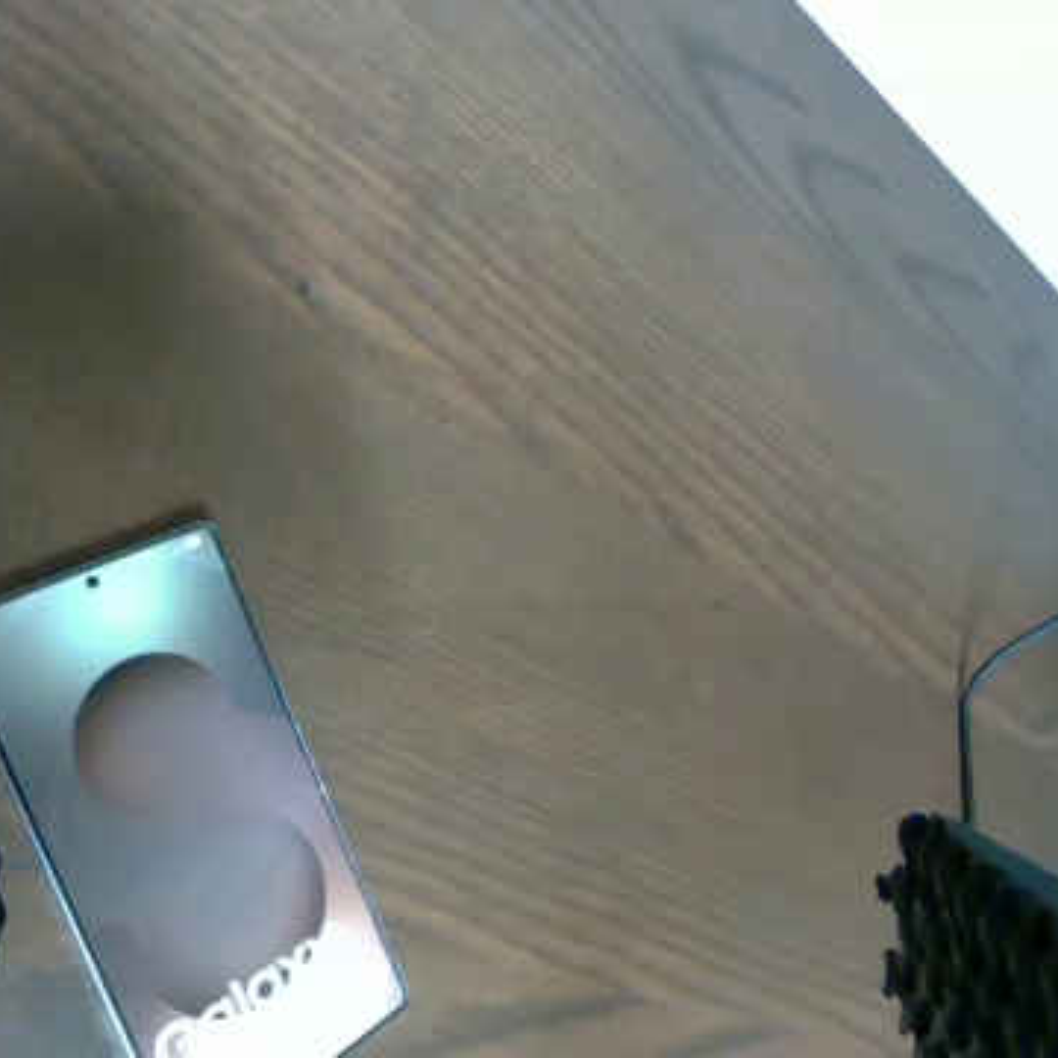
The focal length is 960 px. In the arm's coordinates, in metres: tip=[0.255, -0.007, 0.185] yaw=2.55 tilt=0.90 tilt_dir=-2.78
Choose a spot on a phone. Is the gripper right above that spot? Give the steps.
Phone: pixel (113, 662)
Spot straight below the gripper: (21, 794)
Gap right in the image ≈ 0.019 m
Gap up in the image ≈ 0.034 m
Image right, in the arm's axes = (cos(yaw), sin(yaw)) = (cos(2.55), sin(2.55)) = (-0.830, 0.558)
Image up, in the arm's axes = (-sin(yaw), cos(yaw)) = (-0.558, -0.830)
Move = gap right · image right + gap up · image up = 0.019 · (-0.830, 0.558) + 0.034 · (-0.558, -0.830) = (-0.035, -0.018) m
New position = tip + move = (0.255, -0.007) + (-0.035, -0.018) = (0.220, -0.025) m
Length of the move = √((-0.035)² + (-0.018)²) = 0.039 m
Lined up (within 0.02 m)? 0.039 ≥ 0.02, so no
